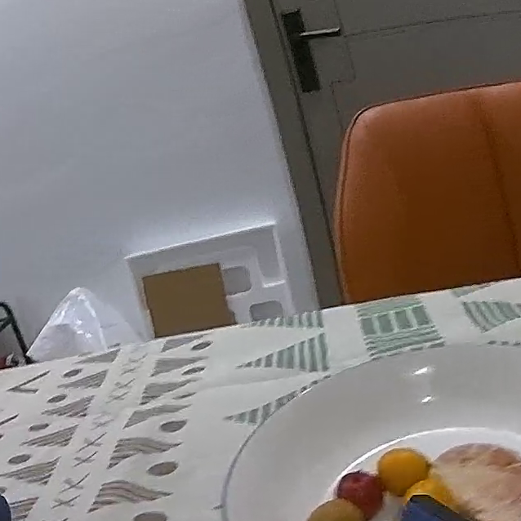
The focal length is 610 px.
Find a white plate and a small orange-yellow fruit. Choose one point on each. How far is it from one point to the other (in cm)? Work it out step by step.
White plate: at (265, 466), depth ≈ 30.3 cm
Small orange-yellow fruit: at (402, 466), depth ≈ 27.8 cm
Offset across the image ≈ 6.4 cm
Depth offset = 30.3 − 27.8 = 2.5 cm
Total distance = √(offset across the image² + depth offset²) = √(6.4² + 2.5²) = 6.9 cm
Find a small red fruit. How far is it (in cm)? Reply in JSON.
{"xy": [360, 491], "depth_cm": 27.5}
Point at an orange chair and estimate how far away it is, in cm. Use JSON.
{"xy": [512, 188], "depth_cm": 68.7}
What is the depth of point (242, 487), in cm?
28.5
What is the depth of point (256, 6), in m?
1.464
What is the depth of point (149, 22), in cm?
153.9
